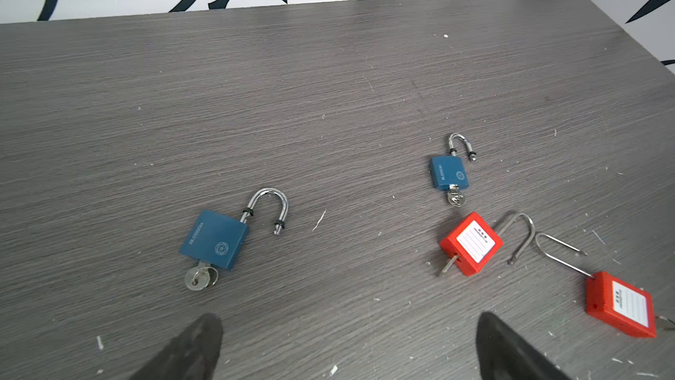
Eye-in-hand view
The blue padlock at pixel [216, 245]: move left or right to align with the gripper?
=> right
Please indicate whether the robot's gripper is to the left or right of the key at pixel [200, 278] in the image.
=> right
Is advancing the gripper 0.05 m enough to take its fingertips past the key at pixel [200, 278]?
=> No
